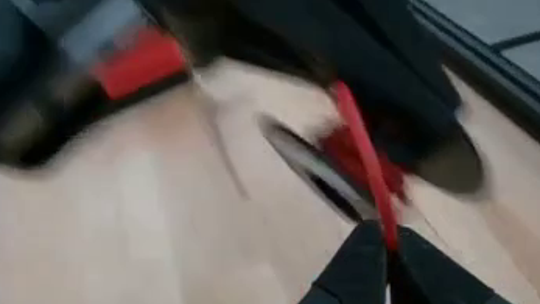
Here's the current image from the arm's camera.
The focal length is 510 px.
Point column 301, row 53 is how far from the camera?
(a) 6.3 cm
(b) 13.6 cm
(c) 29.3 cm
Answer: b
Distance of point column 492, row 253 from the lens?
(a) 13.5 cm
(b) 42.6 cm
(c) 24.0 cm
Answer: c
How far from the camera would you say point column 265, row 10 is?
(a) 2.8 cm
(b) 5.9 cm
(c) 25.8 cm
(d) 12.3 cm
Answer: d
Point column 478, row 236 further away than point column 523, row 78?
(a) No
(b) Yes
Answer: a
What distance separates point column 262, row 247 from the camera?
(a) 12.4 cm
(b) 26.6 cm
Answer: b
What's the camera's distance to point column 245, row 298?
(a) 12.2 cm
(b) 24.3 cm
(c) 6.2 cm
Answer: b
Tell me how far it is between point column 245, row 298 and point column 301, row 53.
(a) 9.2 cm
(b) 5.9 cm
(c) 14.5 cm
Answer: c
